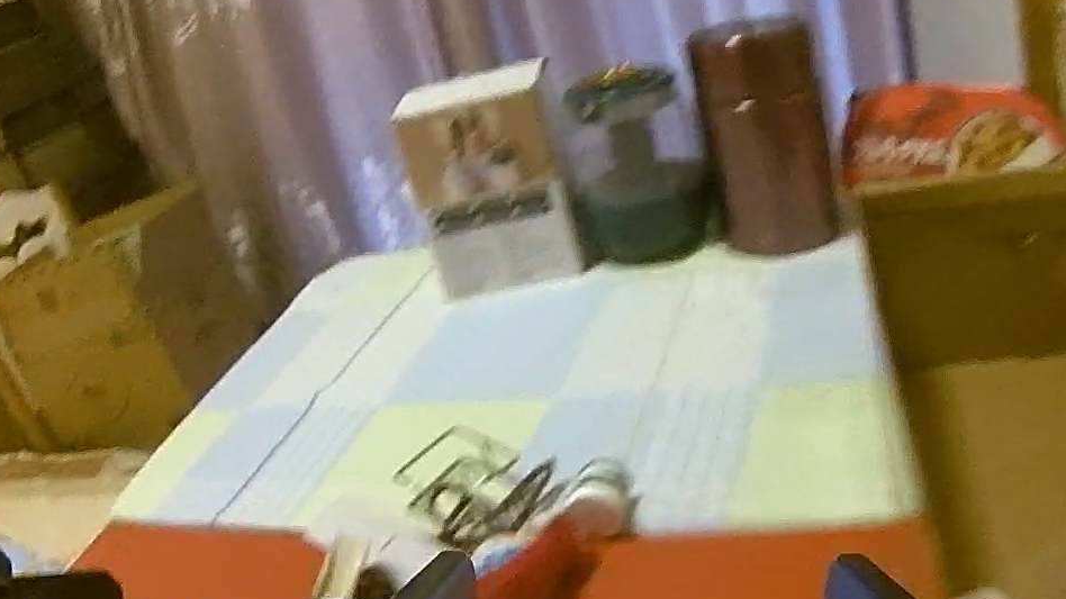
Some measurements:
Prompt: Based on the image, is the brown canister at <756, 69> more than 4 centimetres across? Reply YES or NO.
Response: YES

Prompt: Picture-wise, does getting the brown canister at <756, 69> to the cardboard box at <1044, 404> require moving it down or up?
Response: down

Prompt: Does the brown canister at <756, 69> appear to the left or to the right of the cardboard box at <1044, 404> in the frame?
Response: left

